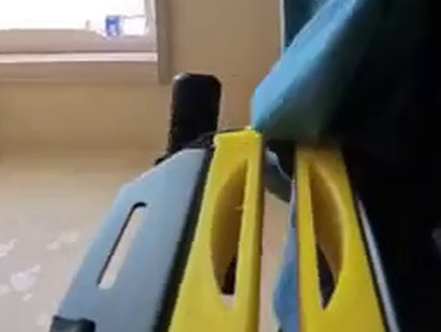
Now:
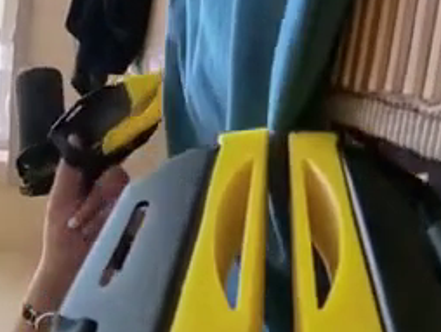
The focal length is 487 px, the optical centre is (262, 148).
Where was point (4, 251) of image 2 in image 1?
[156, 149]
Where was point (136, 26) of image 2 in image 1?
out of view
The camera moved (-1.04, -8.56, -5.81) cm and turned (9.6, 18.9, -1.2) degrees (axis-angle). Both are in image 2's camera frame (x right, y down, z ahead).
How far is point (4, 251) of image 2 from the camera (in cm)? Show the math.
Same point in image 1: (156, 149)
Lens distortion: too large to triangulate
Depth ≈ 138.7 cm
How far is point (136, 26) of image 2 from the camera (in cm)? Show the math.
Same point in image 1: out of view, so can't triangulate
Depth ≈ 62.9 cm
